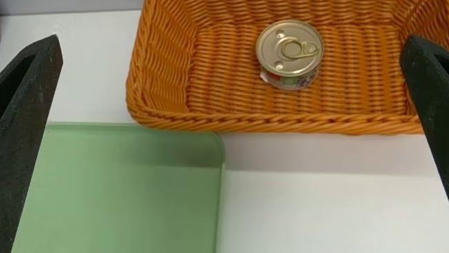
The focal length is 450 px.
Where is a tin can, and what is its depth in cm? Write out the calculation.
Position in the image: (289, 47)
Endpoints: (289, 20), (289, 90)
Apparent size = 90 - 20 = 70 px
Physical size ≈ 7.2 cm
Distance from the camera = focal length · physical size / apparent size = 450 · 7.2 / 70 = 46.3 cm
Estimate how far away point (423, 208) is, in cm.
38.8
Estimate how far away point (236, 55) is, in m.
0.502
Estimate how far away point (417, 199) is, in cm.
39.3
